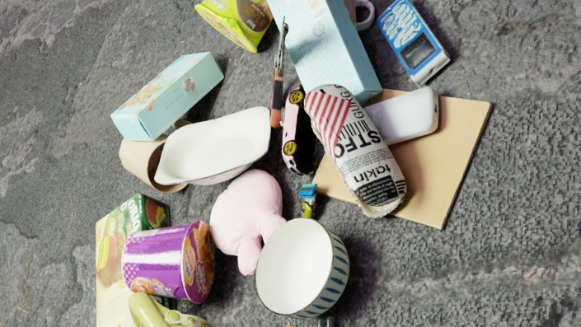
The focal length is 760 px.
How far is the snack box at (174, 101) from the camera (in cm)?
115.3
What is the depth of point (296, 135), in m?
0.956
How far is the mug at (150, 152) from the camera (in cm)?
117.0
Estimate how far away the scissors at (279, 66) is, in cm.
94.7
